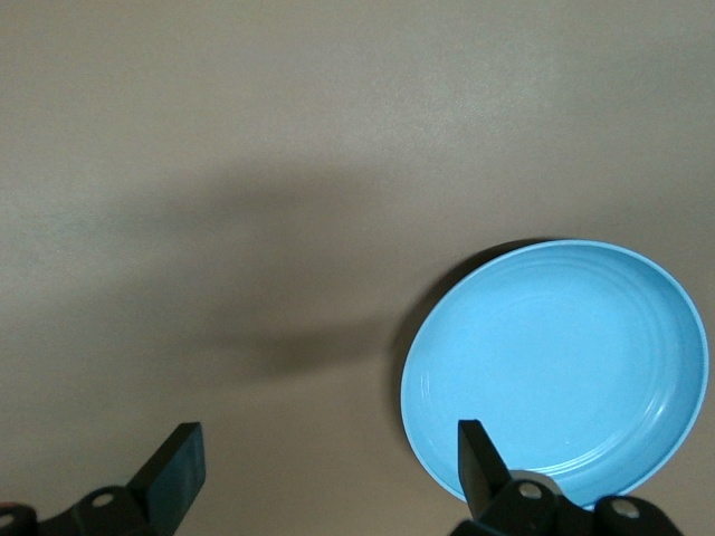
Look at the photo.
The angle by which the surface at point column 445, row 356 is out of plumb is 79°.
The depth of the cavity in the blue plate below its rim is 21 millimeters.
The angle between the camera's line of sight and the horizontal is 76°.
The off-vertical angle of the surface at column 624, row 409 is 80°.
